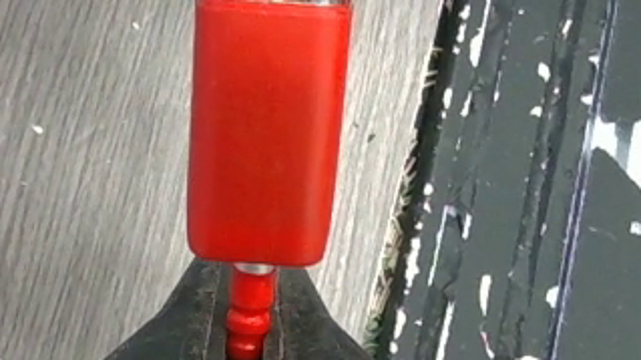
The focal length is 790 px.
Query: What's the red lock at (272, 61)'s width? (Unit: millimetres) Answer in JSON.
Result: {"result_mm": 17}
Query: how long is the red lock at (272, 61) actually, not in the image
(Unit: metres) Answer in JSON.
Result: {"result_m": 0.030}
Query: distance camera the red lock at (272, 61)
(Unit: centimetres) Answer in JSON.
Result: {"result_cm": 8.5}
